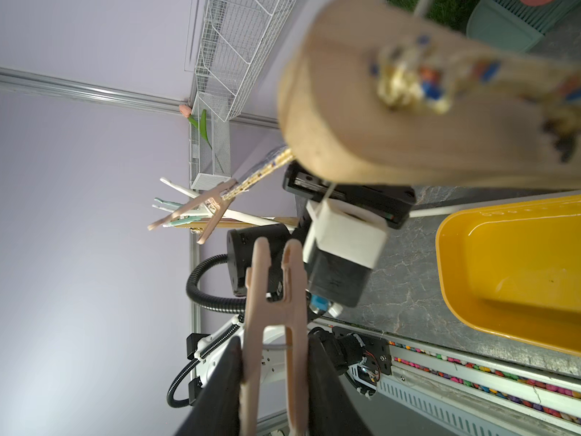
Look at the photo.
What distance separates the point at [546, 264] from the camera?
362 mm.

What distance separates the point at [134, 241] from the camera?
732 mm.

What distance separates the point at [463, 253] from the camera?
442 mm.

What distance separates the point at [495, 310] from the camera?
407 mm.

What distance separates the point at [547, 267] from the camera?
361 mm.

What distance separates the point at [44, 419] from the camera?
572 mm.

